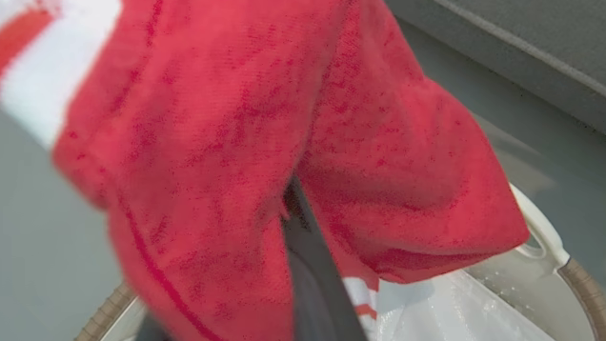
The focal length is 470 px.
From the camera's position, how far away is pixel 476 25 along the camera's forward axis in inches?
15.08

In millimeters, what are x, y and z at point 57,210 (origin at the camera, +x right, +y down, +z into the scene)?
(-232, 39, 419)

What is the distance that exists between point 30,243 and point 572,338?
42.2cm

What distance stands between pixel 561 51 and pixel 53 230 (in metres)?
0.449

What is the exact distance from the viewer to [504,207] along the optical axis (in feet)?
0.544

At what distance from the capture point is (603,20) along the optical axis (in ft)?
1.049

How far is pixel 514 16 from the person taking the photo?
35.9cm

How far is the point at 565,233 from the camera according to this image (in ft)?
1.439

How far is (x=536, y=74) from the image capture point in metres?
0.399

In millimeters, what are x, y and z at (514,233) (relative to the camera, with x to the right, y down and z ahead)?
(72, 21, 170)

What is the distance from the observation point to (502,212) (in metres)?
0.166

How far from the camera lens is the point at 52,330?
0.380m

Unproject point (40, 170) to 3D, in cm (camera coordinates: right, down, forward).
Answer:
(-26.0, 0.1, 43.3)

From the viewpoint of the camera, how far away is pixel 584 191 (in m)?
0.454
